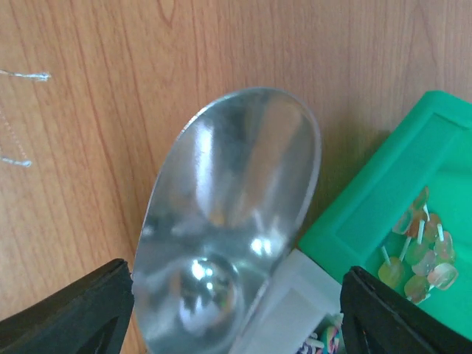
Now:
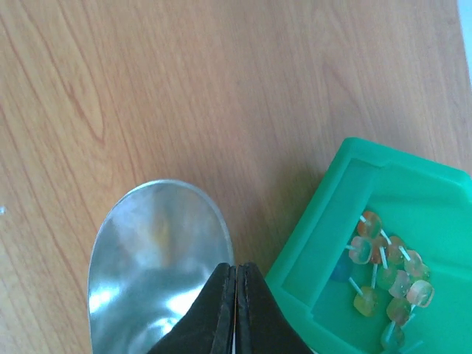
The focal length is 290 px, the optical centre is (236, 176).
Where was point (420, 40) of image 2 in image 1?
out of view
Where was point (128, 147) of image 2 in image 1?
[197, 39]
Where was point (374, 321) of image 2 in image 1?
hidden
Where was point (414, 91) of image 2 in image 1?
out of view
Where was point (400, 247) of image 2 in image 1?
[438, 225]
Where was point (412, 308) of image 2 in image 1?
[430, 288]
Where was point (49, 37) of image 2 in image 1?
out of view
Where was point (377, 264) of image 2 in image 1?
[411, 237]
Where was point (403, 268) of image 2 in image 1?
[432, 248]
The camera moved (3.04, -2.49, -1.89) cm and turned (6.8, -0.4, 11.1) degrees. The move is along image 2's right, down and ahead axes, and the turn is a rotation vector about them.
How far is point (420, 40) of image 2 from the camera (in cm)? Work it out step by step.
In image 1: out of view, so can't triangulate
Depth ≈ 27.1 cm
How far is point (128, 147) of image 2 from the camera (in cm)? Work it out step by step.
In image 1: (197, 39)
Lens distortion: small
Corrected for the turn = (197, 39) rotated by (-6.8, 0.4, -11.1) degrees = (180, 88)
Disparity in y = 88 - 147 = -59 px
Pixels from centre = 88 - 176 = -88 px
Depth = (focal length · move down - pixels from centre · move ahead) / disparity = (290 · (-2.49) - (-88) · (-1.89)) / (-59) = (-722.1 - 166.32) / (-59) = -888.42 / (-59) = 15.1 cm
